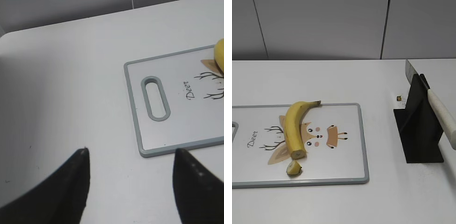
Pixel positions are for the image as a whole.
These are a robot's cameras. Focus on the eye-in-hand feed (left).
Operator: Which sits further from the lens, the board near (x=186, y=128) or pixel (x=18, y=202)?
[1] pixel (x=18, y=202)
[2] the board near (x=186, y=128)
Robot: [2] the board near (x=186, y=128)
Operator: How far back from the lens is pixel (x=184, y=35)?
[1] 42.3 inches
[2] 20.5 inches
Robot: [2] 20.5 inches
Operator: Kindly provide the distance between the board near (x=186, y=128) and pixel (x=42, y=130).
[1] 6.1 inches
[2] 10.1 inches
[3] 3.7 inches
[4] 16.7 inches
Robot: [2] 10.1 inches
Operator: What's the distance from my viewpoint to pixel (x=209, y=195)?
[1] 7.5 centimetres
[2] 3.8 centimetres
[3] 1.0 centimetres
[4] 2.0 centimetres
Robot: [1] 7.5 centimetres
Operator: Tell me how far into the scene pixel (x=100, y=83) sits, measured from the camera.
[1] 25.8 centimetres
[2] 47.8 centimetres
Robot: [2] 47.8 centimetres
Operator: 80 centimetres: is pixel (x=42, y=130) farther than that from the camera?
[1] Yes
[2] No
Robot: [2] No
